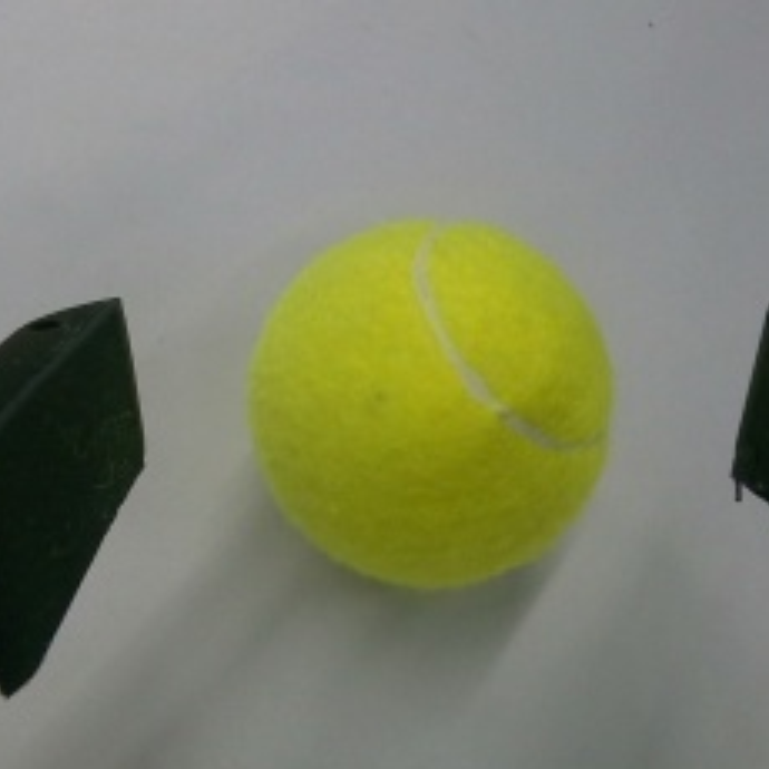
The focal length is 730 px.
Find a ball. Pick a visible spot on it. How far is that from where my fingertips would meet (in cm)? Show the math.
Where the fingertips would meet: pixel (425, 369), depth ≈ 10.8 cm
Ball: pixel (432, 402), depth ≈ 10.4 cm
Forward = object depth − fingertip depth = 10.4 − 10.8 = -0.4 cm
Right of the fingertips ≈ 0.1 cm
Down from the fingertips ≈ 0.5 cm
Straight-line distance = √(forward² + right² + down²) = √((-0.4)² + 0.1² + 0.5²) = 0.6 cm
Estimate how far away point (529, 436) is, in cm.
10.7
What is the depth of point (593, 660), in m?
0.152
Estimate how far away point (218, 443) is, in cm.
16.0
